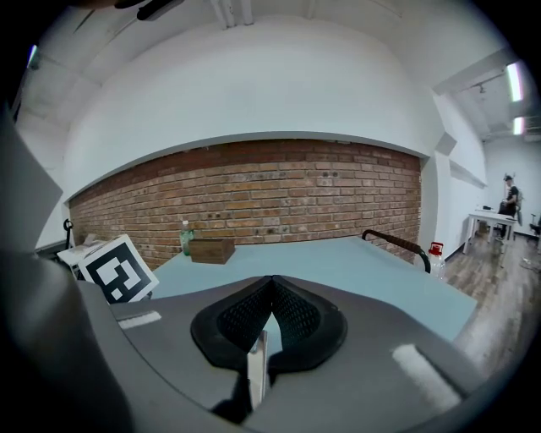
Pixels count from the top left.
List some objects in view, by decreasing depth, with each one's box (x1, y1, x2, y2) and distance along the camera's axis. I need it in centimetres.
- green plastic bottle: [180, 221, 194, 256], 62.6 cm
- brown wooden box: [189, 238, 235, 265], 55.1 cm

